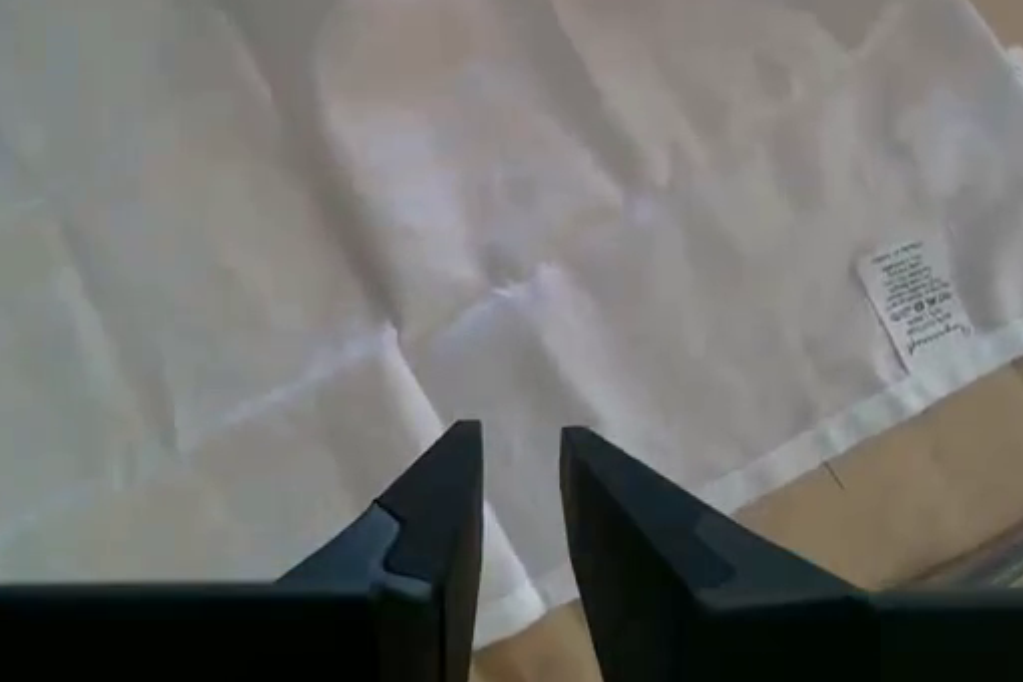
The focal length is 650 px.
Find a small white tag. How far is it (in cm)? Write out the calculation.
Position in the image: (907, 279)
Edge pixels: (894, 246), (943, 355)
Size in the image = sqrt((943 - 894)**2 + (355 - 246)**2) = 120 px
Physical size ~ 4.3 cm
Distance from the camera = focal length * physical size / size in the image = 650 * 4.3 / 120 = 23.3 cm
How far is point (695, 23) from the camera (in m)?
0.241
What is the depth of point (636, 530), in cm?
7.0
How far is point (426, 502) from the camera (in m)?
0.073
